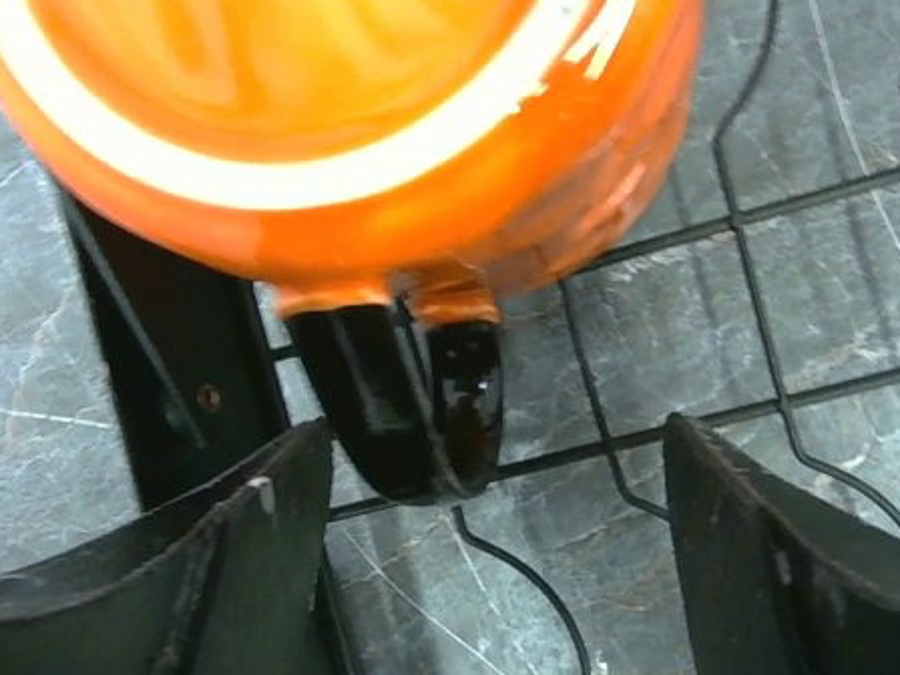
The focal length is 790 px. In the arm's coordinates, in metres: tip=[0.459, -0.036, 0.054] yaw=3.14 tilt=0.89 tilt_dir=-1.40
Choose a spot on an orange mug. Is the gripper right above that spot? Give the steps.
Orange mug: pixel (314, 37)
Where the gripper would land: (496, 438)
Error right in the picture ≈ -0.001 m
Error up in the picture ≈ 0.050 m
Picture right, in the arm's axes = (cos(yaw), sin(yaw)) = (cos(3.14), sin(3.14)) = (-1.000, 0.002)
Picture up, in the arm's axes = (-sin(yaw), cos(yaw)) = (-0.002, -1.000)
Move = error right * picture right + error up * picture up = -0.001 * (-1.000, 0.002) + 0.050 * (-0.002, -1.000) = (0.001, -0.050) m
New position = tip + move = (0.459, -0.036) + (0.001, -0.050) = (0.460, -0.086) m
Distance to move = sqrt(0.001^2 + (-0.050)^2) = 0.050 m
Lined up (within 0.02 m)? 0.050 >= 0.02, so no
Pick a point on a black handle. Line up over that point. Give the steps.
Black handle: pixel (404, 398)
Where the gripper would land: (496, 438)
Error right in the picture ≈ 0.000 m
Error up in the picture ≈ 0.012 m
Picture right, in the arm's axes = (cos(yaw), sin(yaw)) = (cos(3.14), sin(3.14)) = (-1.000, 0.002)
Picture up, in the arm's axes = (-sin(yaw), cos(yaw)) = (-0.002, -1.000)
Move = error right * picture right + error up * picture up = 0.000 * (-1.000, 0.002) + 0.012 * (-0.002, -1.000) = (0.000, -0.012) m
New position = tip + move = (0.459, -0.036) + (0.000, -0.012) = (0.459, -0.048) m
Distance to move = sqrt(0.000^2 + (-0.012)^2) = 0.012 m
Lined up to begin with (within 0.02 m)? 0.012 < 0.02, so yes
